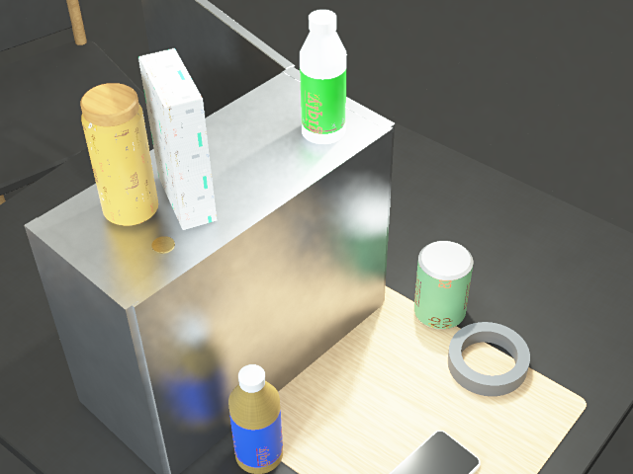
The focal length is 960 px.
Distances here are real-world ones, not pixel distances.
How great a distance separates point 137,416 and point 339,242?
322 millimetres

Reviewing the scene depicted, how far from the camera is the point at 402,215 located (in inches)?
59.69

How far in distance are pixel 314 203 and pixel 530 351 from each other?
41.6cm

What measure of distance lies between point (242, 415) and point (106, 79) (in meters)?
1.361

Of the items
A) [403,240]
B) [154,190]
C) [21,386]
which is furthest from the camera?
[403,240]

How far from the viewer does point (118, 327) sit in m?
0.994

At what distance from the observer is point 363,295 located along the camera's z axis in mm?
1319

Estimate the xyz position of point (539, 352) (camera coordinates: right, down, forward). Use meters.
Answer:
(0.308, 0.159, 1.318)

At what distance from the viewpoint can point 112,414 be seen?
118.6cm

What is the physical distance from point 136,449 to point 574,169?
6.095 feet

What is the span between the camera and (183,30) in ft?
4.743

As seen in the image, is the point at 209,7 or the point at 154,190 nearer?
the point at 154,190

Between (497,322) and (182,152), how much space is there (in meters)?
0.595

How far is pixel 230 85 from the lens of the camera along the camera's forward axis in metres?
1.399

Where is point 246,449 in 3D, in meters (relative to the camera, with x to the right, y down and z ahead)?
(-0.084, 0.256, 1.149)

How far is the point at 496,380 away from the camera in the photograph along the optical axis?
1.252m

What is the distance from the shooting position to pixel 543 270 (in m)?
1.428

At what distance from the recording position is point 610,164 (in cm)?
273.0

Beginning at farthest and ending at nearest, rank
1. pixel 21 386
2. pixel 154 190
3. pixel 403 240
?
pixel 403 240 > pixel 21 386 > pixel 154 190

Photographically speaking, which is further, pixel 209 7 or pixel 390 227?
pixel 390 227

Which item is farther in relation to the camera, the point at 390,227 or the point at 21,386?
the point at 390,227

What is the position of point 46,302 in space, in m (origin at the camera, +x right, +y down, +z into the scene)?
(-0.393, 0.096, 1.394)

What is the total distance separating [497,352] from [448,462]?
199 millimetres
